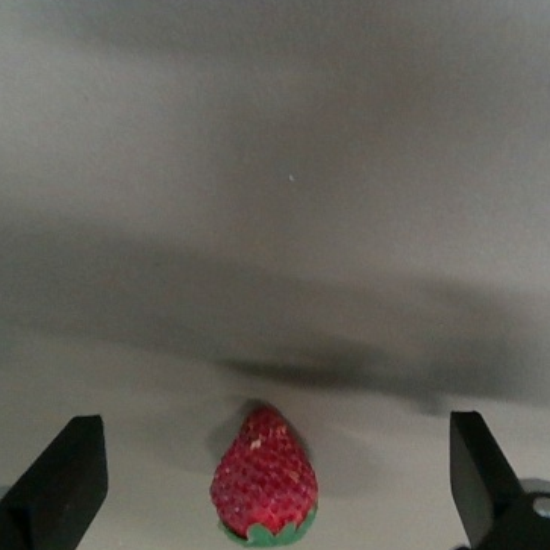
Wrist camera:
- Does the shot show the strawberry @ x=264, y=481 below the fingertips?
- yes
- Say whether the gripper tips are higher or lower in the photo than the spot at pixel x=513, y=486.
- higher
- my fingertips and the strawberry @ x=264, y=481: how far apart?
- ~0.6 inches
